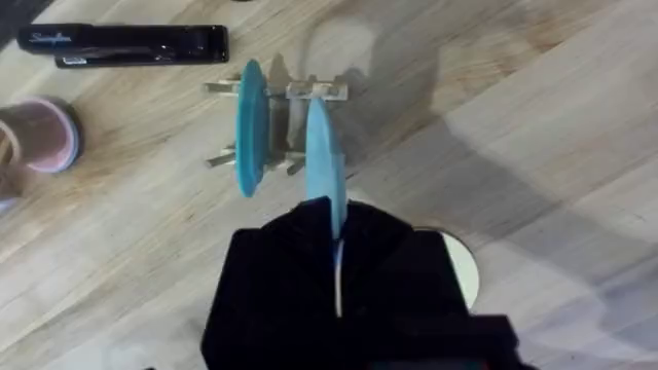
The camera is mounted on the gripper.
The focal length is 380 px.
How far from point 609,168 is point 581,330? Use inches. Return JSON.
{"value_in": 6.7}
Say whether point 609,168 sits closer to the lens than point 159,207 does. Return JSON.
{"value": true}
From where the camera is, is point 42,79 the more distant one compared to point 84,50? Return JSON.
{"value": true}
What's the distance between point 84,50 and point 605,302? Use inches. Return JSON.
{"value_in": 21.8}
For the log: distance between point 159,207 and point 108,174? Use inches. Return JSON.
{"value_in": 2.7}
